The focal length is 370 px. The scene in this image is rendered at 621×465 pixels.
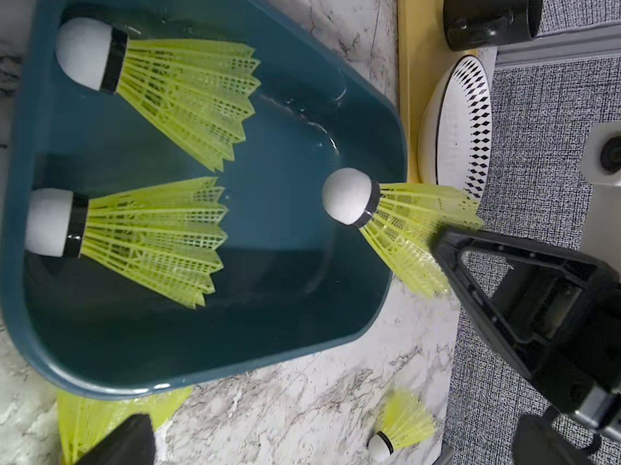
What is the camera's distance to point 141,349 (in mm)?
170

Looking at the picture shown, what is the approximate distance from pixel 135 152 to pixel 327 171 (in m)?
0.158

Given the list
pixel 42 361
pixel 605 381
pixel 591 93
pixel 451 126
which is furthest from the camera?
pixel 591 93

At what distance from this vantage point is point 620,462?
56.1 centimetres

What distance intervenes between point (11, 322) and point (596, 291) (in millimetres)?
223

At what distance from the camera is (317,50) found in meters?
0.195

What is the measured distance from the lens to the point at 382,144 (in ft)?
0.937

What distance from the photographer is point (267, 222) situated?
0.269 meters

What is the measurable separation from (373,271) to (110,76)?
0.211m

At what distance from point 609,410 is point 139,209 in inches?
8.33

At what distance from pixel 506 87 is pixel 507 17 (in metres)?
0.335

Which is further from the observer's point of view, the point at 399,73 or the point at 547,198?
the point at 547,198

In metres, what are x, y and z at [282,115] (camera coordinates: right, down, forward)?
(-0.019, -0.078, 0.264)

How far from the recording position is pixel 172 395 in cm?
17.4

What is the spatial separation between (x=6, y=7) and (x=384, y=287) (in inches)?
10.10

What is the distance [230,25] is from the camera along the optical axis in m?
0.179

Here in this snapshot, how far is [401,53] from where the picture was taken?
0.371 metres

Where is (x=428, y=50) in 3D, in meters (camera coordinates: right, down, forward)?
(0.139, -0.200, 0.422)

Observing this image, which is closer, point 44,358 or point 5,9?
point 44,358

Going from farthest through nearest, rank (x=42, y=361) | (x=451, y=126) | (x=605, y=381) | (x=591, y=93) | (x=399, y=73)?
(x=591, y=93), (x=451, y=126), (x=399, y=73), (x=605, y=381), (x=42, y=361)

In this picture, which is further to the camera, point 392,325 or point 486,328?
point 392,325

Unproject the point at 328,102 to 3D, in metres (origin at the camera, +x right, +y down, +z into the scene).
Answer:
(0.014, -0.087, 0.261)

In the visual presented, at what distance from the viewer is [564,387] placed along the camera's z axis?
0.506 ft
